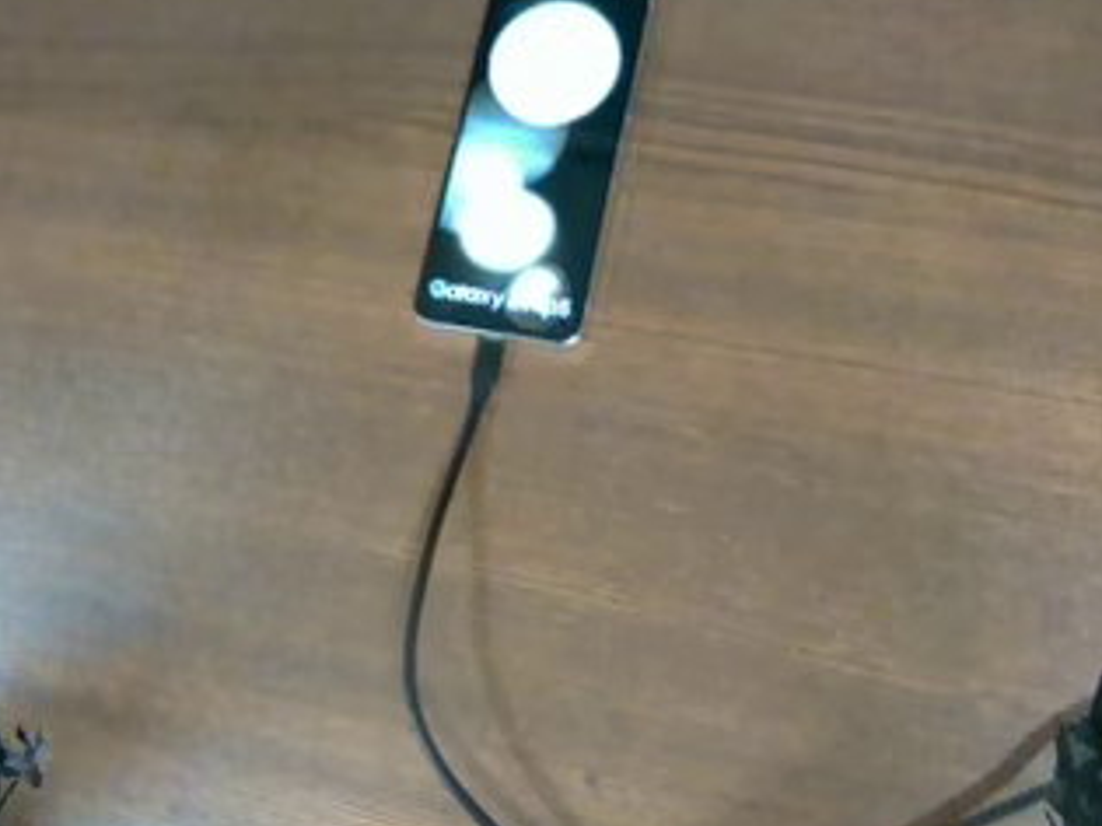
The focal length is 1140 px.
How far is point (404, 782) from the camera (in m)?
0.418
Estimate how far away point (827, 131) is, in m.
0.451
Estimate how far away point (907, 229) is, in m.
0.432
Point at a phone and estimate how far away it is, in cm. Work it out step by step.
Location: (512, 246)
Opposite edges: (458, 129), (612, 162)
Apparent size = √((612 − 458)² + (162 − 129)²) = 157 px
Actual size ≈ 6.9 cm
Depth = focal length × actual size / apparent size = 1140 × 6.9 / 157 = 50.1 cm
